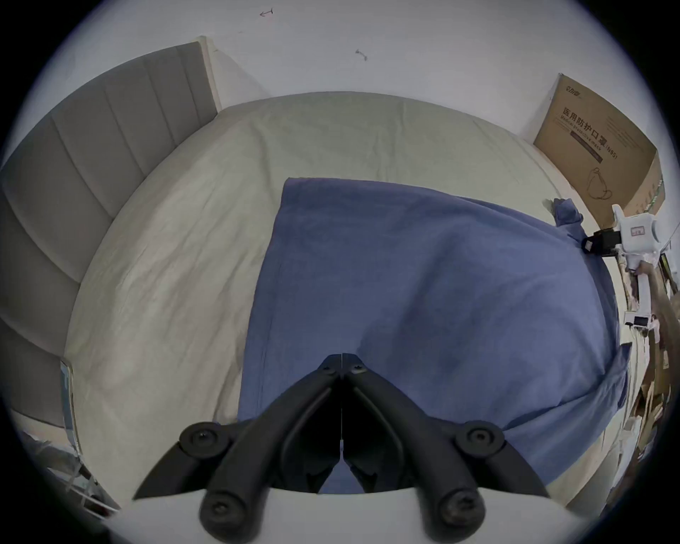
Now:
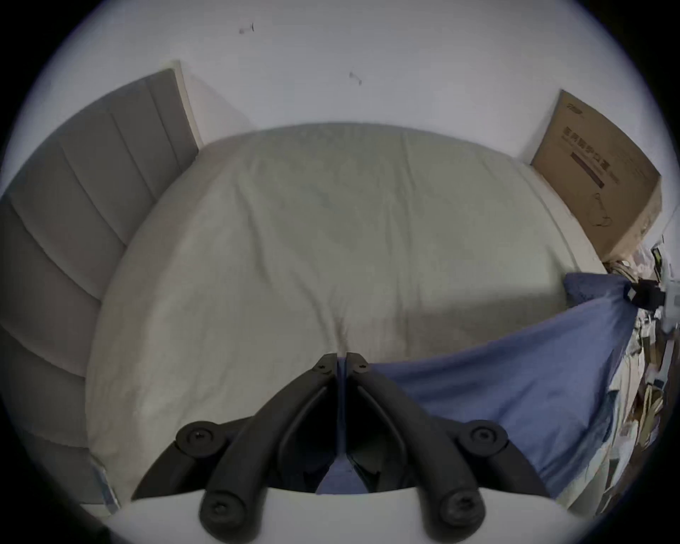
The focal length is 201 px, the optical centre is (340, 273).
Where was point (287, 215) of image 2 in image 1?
[292, 139]
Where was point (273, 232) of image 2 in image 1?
[279, 148]
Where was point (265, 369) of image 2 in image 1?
[252, 227]
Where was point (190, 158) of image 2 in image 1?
[209, 117]
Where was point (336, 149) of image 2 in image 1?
[340, 106]
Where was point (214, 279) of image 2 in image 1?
[223, 177]
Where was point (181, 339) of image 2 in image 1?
[183, 219]
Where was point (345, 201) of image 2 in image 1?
[342, 132]
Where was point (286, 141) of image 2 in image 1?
[296, 102]
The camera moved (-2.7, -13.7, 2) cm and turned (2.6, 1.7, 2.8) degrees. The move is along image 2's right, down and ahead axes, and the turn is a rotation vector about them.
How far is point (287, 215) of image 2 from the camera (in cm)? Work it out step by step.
In image 1: (292, 139)
Lens distortion: too large to triangulate
Depth by eye ≈ 30.1 cm
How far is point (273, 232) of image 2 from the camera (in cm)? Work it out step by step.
In image 1: (279, 148)
Lens distortion: too large to triangulate
Depth by eye ≈ 28.1 cm
